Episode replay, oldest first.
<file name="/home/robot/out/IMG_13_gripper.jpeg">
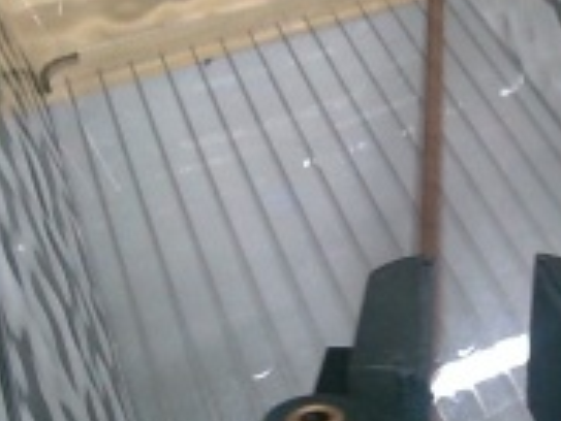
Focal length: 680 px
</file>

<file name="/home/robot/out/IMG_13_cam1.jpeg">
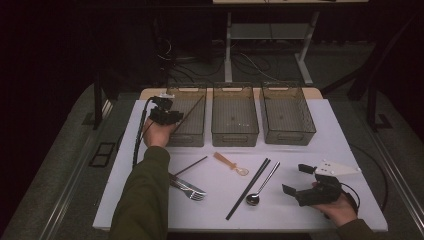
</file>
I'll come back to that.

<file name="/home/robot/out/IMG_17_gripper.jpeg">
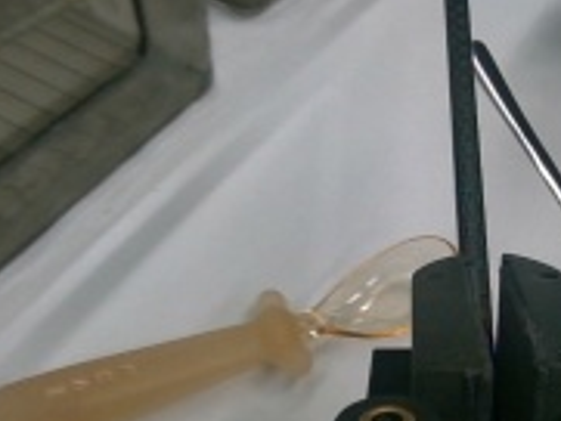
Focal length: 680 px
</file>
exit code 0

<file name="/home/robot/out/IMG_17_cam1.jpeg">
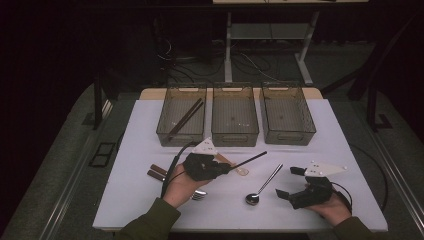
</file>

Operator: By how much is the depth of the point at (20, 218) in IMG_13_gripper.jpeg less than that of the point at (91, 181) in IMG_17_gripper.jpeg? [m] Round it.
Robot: 0.08 metres.
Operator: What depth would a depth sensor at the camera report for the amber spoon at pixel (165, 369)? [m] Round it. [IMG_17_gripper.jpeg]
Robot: 0.18 metres.
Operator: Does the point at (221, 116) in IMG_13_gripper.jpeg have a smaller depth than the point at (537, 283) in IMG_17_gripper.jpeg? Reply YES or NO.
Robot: NO.
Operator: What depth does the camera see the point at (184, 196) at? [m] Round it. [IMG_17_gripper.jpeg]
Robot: 0.23 metres.
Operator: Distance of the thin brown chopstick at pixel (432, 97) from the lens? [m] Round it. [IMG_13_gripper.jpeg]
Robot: 0.22 metres.
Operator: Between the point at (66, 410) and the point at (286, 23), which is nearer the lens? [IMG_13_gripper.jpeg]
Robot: The point at (66, 410).
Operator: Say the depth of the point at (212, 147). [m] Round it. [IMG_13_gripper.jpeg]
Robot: 0.22 metres.
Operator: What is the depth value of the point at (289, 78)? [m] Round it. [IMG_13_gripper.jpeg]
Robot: 0.23 metres.
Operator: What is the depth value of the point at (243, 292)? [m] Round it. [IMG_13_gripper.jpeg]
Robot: 0.19 metres.
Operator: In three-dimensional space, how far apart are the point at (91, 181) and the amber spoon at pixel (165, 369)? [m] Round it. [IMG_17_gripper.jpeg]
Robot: 0.07 metres.
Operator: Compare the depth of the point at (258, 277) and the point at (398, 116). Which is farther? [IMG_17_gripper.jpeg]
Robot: The point at (398, 116).
